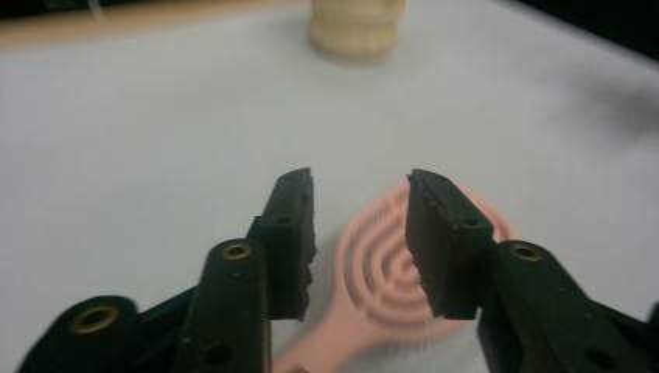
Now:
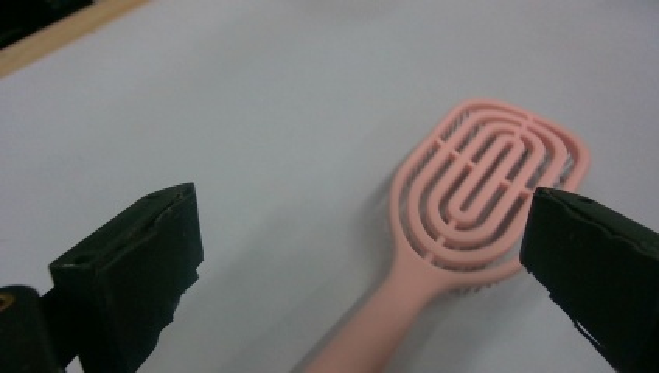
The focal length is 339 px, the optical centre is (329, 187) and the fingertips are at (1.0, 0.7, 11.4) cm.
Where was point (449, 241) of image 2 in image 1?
[386, 297]
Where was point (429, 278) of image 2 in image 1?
[361, 329]
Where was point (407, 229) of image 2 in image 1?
[349, 280]
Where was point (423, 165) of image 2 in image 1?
[371, 224]
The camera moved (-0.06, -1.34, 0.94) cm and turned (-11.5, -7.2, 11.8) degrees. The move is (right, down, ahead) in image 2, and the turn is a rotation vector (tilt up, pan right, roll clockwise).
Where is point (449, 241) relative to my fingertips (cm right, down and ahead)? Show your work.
In image 1: (386, 297)
Lens distortion: small
With the camera's turn undone = (386, 297) rotated by (11.5, 7.2, -11.8) degrees = (442, 210)
Shift in y = 210 - 241 = -31 px
Pixels from centre = 210 - 187 = 23 px
Depth = (focal length × move down - pixels from centre × move ahead) / shift = (339 × (-1.34) - 23 × 0.94) / (-31) = (-454.26 - 21.62) / (-31) = -475.88 / (-31) = 15.4 cm
Right of the camera = (x - centre x) × depth / focal length = (449 - 329) × 15.4 / 339 = 5.5 cm
Down from the camera = (y - centre y) × depth / focal length = (241 - 187) × 15.4 / 339 = 2.5 cm
From the fingertips = (right, down, depth) - fingertips = (5.5, 2.5, 15.4) - (1.0, 0.7, 11.4) = (4.5, 1.8, 4.0) cm
Between the fingers? no
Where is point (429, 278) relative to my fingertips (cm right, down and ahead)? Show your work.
In image 1: (361, 329)
Lens distortion: small
With the camera's turn undone = (361, 329) rotated by (11.5, 7.2, -11.8) degrees = (422, 244)
Shift in y = 244 - 278 = -34 px
Pixels from centre = 244 - 187 = 57 px
Depth = (focal length × move down - pixels from centre × move ahead) / shift = (339 × (-1.34) - 57 × 0.94) / (-34) = (-454.26 - 53.58) / (-34) = -507.84 / (-34) = 14.9 cm
Right of the camera = (x - centre x) × depth / focal length = (429 - 329) × 14.9 / 339 = 4.4 cm
Down from the camera = (y - centre y) × depth / focal length = (278 - 187) × 14.9 / 339 = 4.0 cm
From the fingertips = (right, down, depth) - fingertips = (4.4, 4.0, 14.9) - (1.0, 0.7, 11.4) = (3.4, 3.3, 3.5) cm
Between the fingers? no
